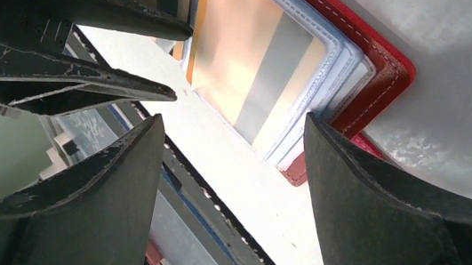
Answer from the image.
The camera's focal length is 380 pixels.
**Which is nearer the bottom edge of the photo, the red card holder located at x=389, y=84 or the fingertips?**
The fingertips.

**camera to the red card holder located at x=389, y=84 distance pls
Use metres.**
0.115 metres.

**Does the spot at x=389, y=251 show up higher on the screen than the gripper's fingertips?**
No.

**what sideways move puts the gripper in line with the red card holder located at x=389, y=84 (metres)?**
0.047 metres to the right.

